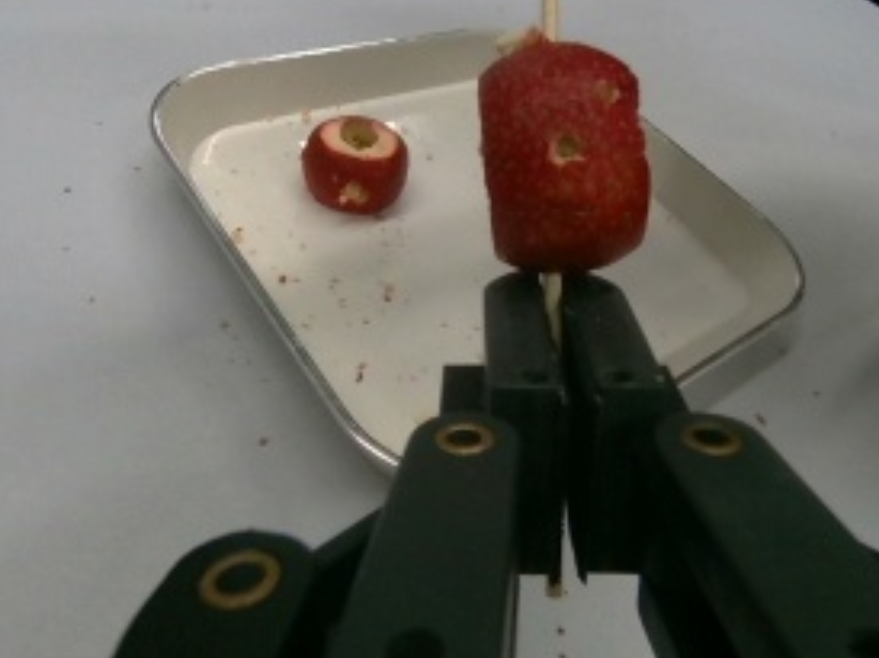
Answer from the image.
Can you estimate how wide the red cored fruit at (354, 155) actually is? Measure in centimeters. Format: JSON -> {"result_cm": 2.8}
what is distance between the metal tray at (364, 280) and the red hawthorn-like fruit at (566, 136)
Measure in centimeters. Format: JSON -> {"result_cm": 11.3}
